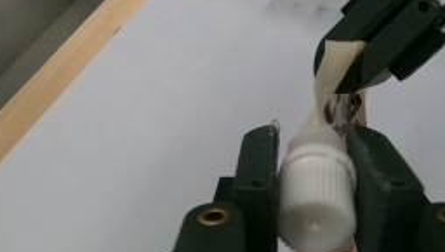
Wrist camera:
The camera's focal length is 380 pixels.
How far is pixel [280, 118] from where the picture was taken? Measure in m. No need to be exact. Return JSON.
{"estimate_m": 0.32}
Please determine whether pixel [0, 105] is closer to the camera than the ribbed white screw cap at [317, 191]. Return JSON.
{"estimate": false}
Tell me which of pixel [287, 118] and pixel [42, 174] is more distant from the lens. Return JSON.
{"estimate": "pixel [42, 174]"}
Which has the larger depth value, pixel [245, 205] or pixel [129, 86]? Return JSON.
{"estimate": "pixel [129, 86]"}
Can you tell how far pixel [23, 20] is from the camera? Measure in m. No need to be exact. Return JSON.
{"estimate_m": 1.73}
